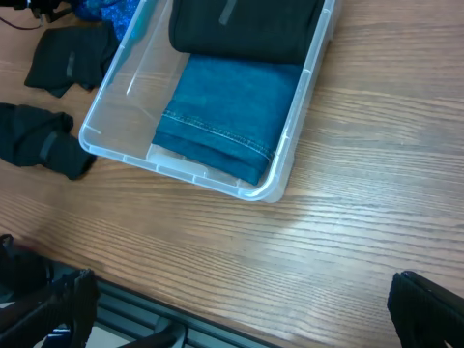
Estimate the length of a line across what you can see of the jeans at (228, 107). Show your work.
Real span ≈ 15.9 cm
Edges: (206, 164), (247, 61)
Apparent span = √((247 - 206)² + (164 - 61)²) = 111 px
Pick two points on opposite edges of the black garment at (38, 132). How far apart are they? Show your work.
Real span ≈ 10.6 cm
Edges: (30, 166), (44, 110)
Apparent span = √((44 - 30)² + (166 - 110)²) = 58 px
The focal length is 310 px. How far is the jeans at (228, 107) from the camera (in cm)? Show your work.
Depth = focal length · real span / apparent span = 310 · 15.9 / 111 = 44.4 cm
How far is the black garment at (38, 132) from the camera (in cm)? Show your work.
Depth = focal length · real span / apparent span = 310 · 10.6 / 58 = 56.7 cm
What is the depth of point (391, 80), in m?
0.449
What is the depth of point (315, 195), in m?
0.436
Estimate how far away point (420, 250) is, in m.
0.380
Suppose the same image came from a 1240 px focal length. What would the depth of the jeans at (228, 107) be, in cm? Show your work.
Depth = focal length · real span / apparent span = 1240 · 15.9 / 111 = 177.6 cm
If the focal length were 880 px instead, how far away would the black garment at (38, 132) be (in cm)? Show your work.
Depth = focal length · real span / apparent span = 880 · 10.6 / 58 = 160.8 cm
